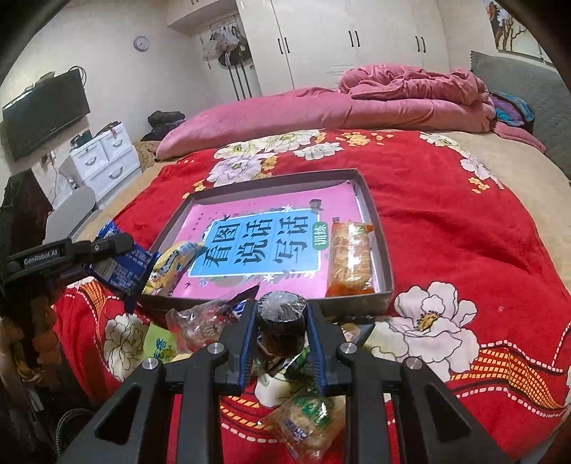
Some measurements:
Prompt: How far from the camera would you say the dark round wrapped snack located at (282, 327) is?
Response: 104 millimetres, roughly.

Prompt: How far would I have to move to get from the orange cracker packet located at (350, 259) to the shallow grey box located at (350, 303) in a straight line?
Response: Roughly 46 millimetres.

Prompt: Say the depth of the green packet located at (159, 344).
Response: I'd say 164 millimetres.

Prompt: Give me the range from the camera to the pink quilt located at (321, 111).
Response: The depth is 584 millimetres.

Prompt: I'm trying to figure out if the orange cracker packet located at (350, 259) or the shallow grey box located at (350, 303) is closer to the camera. Which?
Response: Looks like the shallow grey box.

Prompt: What's the spatial distance between the green packet located at (159, 344) and the dark round wrapped snack located at (282, 327)?
Response: roughly 137 millimetres

Prompt: Measure how far the yellow snack packet located at (171, 266) and the blue snack packet located at (121, 266) are from each other.
Response: I get 88 millimetres.

Prompt: I need the actual distance from the spot at (370, 296) to the pink quilt located at (321, 111), not the on-screen one.
Response: About 634 millimetres, straight-line.

